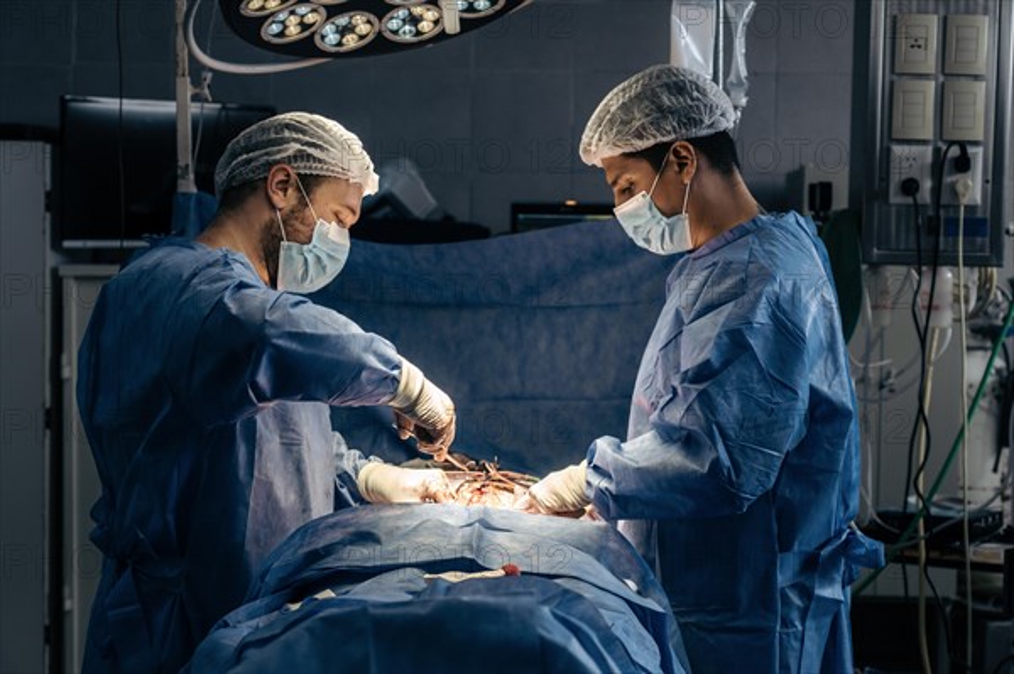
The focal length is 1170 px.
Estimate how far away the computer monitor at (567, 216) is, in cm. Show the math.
Opposite edges: (510, 217), (612, 214)
Physical span ≈ 36.3 cm
Apparent span = √((612 - 510)² + (217 - 214)²) = 102 px
Depth = focal length × physical span / apparent span = 1170 × 36.3 / 102 = 416.4 cm
